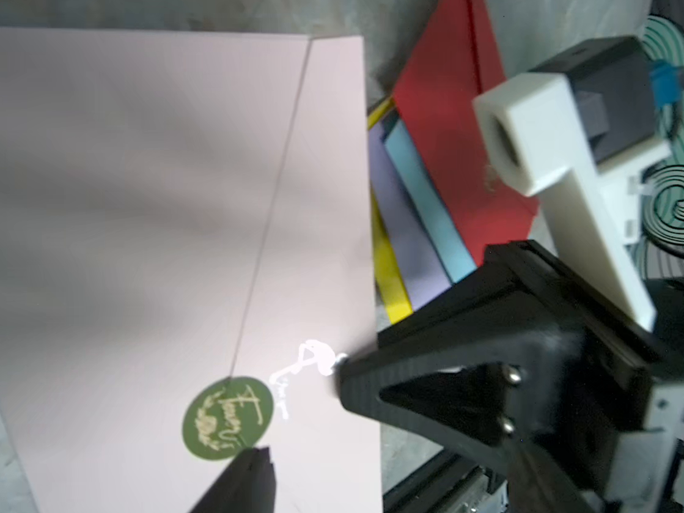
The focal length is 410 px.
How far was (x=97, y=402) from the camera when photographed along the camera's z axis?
13.6 centimetres

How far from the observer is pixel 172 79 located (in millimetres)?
126

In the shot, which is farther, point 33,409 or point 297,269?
point 297,269

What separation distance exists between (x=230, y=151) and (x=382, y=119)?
8.6 centimetres

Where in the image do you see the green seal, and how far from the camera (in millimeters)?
(228,420), 163 millimeters

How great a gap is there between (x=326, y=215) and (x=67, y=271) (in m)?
0.079

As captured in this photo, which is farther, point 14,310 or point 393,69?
point 393,69

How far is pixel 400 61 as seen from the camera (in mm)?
199

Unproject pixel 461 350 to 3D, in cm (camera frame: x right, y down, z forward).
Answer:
(4.5, 3.3, 15.1)

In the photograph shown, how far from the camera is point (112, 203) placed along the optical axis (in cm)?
12.4

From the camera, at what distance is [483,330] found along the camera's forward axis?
0.499 feet

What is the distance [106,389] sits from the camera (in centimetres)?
13.6

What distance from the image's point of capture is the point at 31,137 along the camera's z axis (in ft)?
0.359

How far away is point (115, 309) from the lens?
0.433 feet

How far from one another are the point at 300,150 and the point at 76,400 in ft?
0.323

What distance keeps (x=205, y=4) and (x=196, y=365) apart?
0.112 m

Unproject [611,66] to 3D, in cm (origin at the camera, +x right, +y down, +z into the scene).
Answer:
(8.4, -5.6, 11.6)

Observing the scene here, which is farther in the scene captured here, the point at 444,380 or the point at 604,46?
the point at 444,380
